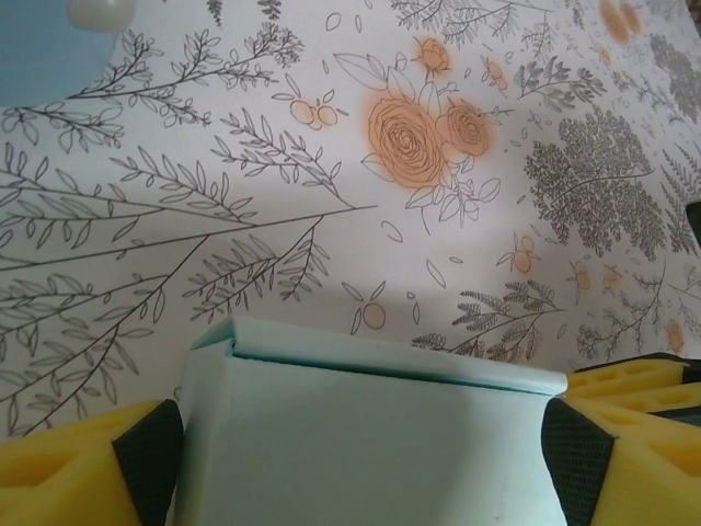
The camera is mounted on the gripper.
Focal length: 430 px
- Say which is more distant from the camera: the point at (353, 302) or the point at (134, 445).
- the point at (353, 302)
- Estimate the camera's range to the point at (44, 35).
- ~83 millimetres
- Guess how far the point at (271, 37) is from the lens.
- ~156 millimetres
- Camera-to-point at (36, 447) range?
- ~71 millimetres
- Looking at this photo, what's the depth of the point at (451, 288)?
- ~171 millimetres
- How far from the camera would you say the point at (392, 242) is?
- ~161 millimetres
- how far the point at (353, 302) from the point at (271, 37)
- ~101 millimetres
